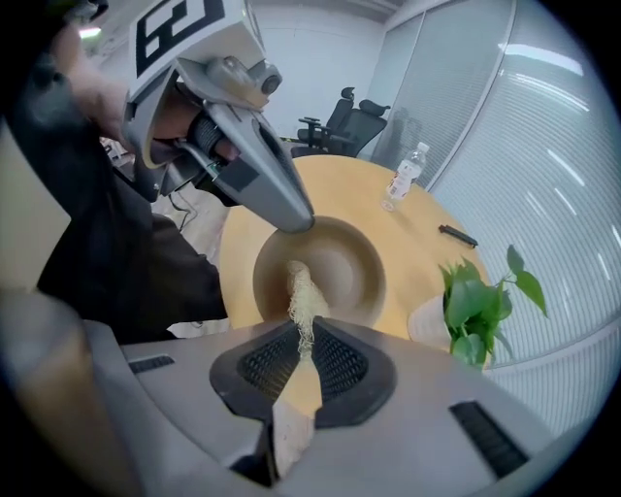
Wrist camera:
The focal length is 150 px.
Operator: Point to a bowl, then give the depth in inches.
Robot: (340, 267), 5.8 inches
